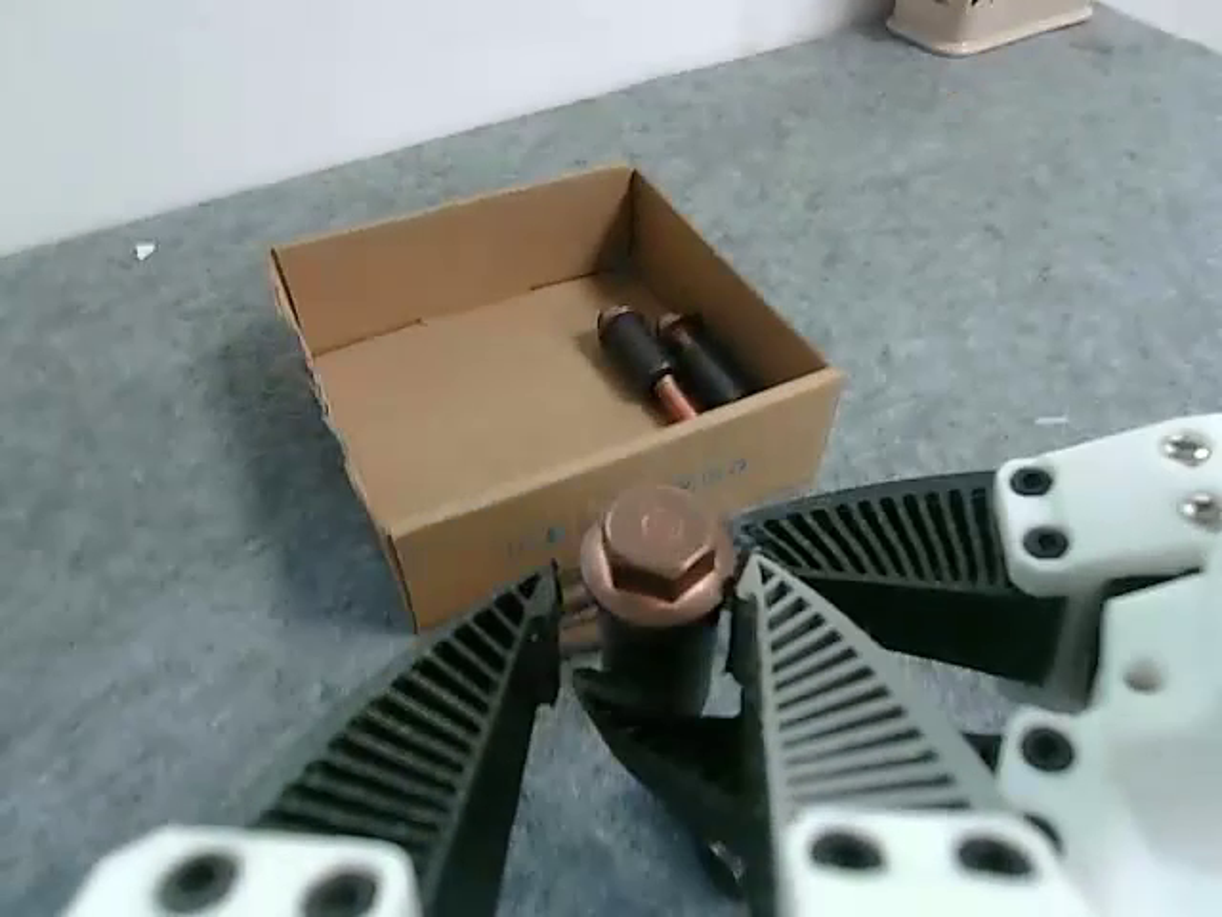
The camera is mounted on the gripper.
Would a 4 cm slot accommodate the copper bolt seen at column 659, row 553 widthwise?
Yes
i need the depth for the box seen at column 489, row 430
31.3 cm
What depth does the camera see the copper bolt seen at column 659, row 553 at?
11.1 cm
